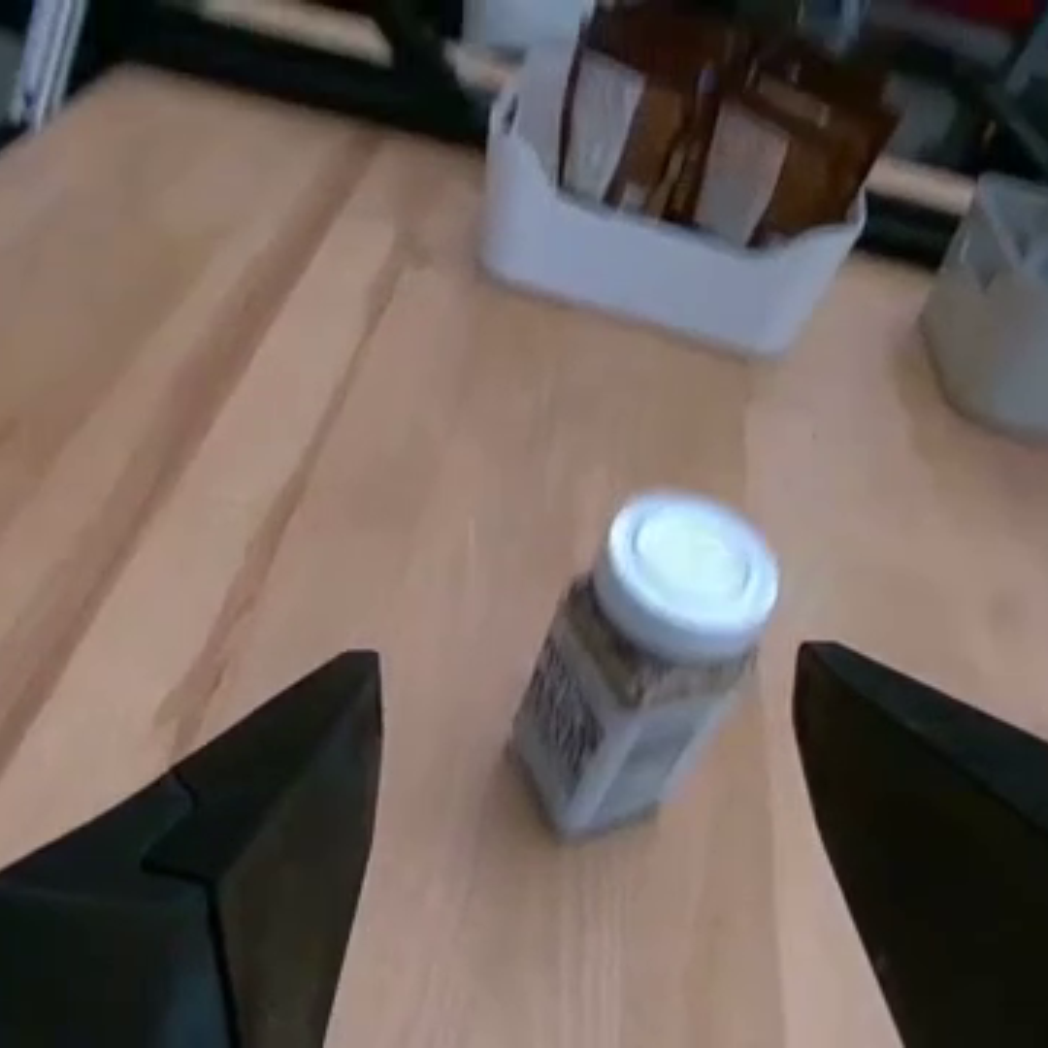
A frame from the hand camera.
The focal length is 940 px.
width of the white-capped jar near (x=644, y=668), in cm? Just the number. 5.0
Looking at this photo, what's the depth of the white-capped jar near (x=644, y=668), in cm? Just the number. 23.5
